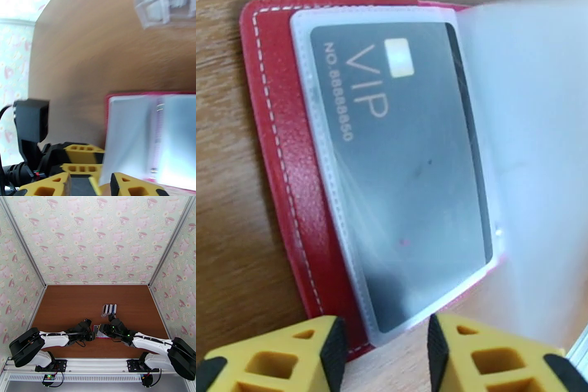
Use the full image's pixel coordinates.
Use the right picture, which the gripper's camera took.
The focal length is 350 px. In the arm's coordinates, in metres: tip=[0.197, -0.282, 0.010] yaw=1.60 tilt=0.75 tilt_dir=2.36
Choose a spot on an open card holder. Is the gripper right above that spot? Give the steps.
Open card holder: at (271, 137)
Where the gripper would land: (383, 312)
Offset right in the picture ≈ -0.032 m
Offset up in the picture ≈ 0.051 m
Picture right, in the arm's axes = (cos(yaw), sin(yaw)) = (cos(1.60), sin(1.60)) = (-0.029, 1.000)
Picture up, in the arm's axes = (-sin(yaw), cos(yaw)) = (-1.000, -0.029)
Move = offset right * picture right + offset up * picture up = -0.032 * (-0.029, 1.000) + 0.051 * (-1.000, -0.029) = (-0.050, -0.033) m
Goal = tip + move = (0.197, -0.282) + (-0.050, -0.033) = (0.147, -0.315) m
Distance to move = sqrt((-0.050)^2 + (-0.033)^2) = 0.060 m
Lined up (within 0.02 m)? 0.060 >= 0.02, so no
